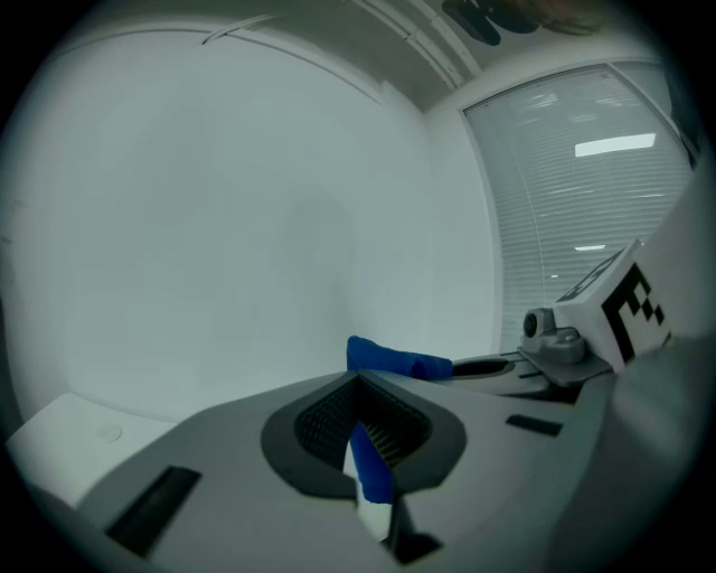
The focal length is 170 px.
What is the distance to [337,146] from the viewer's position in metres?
0.47

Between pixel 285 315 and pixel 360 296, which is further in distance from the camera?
pixel 360 296

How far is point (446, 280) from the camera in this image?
2.288ft

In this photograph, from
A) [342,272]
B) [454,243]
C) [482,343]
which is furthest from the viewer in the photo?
[454,243]

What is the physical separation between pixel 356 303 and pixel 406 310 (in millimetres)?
227

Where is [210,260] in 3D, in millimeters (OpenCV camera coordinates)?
(-302, -54, 279)

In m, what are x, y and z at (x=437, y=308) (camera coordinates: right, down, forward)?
(0.357, 0.099, 0.712)

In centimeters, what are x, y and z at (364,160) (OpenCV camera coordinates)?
(2.1, -45.8, 53.0)

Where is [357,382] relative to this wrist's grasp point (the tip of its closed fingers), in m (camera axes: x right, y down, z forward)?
(-0.009, 0.008, -0.011)

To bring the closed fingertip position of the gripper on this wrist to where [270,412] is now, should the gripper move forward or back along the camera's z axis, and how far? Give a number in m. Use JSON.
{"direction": "back", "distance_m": 0.058}

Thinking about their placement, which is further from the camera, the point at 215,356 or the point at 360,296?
the point at 360,296

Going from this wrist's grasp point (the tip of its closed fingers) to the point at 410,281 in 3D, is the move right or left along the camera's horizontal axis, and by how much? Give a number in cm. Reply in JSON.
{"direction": "right", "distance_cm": 18.9}

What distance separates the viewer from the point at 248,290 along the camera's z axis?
1.068 ft

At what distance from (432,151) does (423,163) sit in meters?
0.22

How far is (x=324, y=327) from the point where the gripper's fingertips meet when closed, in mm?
332

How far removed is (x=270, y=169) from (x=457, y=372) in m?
0.53

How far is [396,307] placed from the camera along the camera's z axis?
0.58 meters

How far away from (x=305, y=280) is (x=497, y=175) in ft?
3.02

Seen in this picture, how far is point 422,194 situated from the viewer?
725 mm

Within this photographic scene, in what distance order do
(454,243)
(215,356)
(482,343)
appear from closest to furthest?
1. (215,356)
2. (482,343)
3. (454,243)

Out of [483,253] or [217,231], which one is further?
[483,253]

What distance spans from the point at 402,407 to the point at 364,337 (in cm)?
44.0

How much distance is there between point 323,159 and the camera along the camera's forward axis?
0.44m

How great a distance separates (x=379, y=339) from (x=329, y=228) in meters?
0.37

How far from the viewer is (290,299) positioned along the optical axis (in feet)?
1.24

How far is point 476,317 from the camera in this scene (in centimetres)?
57.2

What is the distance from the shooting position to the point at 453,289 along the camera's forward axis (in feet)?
2.19
